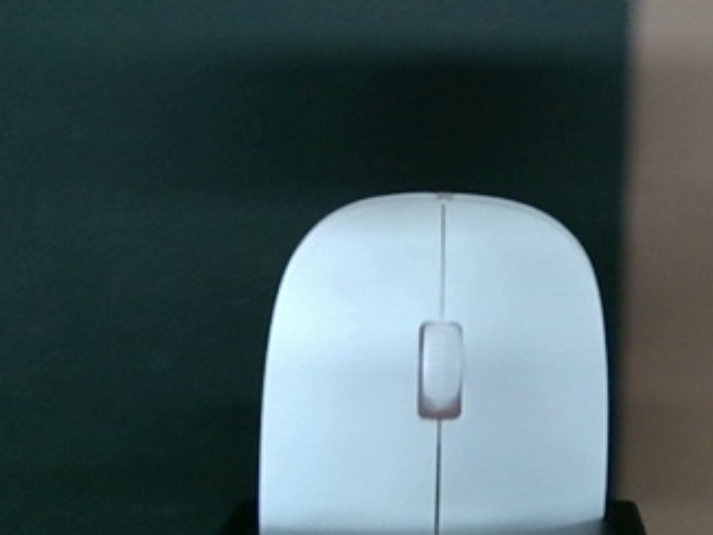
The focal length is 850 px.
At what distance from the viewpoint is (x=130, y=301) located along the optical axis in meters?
0.207

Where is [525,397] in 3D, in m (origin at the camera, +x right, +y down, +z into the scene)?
(0.028, 0.022, 0.142)

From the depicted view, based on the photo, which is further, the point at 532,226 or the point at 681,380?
the point at 681,380

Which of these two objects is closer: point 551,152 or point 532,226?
point 532,226

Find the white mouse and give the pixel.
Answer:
[437,435]

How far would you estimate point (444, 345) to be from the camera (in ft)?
0.468

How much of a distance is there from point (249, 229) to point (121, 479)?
7.4cm

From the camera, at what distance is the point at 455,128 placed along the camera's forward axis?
18.6cm

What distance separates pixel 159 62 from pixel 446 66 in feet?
0.201

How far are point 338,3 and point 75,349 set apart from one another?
10.2 centimetres

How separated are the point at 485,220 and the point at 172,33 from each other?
8.5 centimetres

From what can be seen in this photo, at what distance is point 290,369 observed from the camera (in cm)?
14.6

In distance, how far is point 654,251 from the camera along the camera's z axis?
0.191 metres

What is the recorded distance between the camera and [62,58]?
189mm

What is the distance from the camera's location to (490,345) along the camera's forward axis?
142mm

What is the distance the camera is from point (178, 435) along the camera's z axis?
0.217 metres

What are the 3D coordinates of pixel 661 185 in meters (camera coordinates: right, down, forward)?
(0.069, -0.019, 0.186)

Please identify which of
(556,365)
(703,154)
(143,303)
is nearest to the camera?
(556,365)
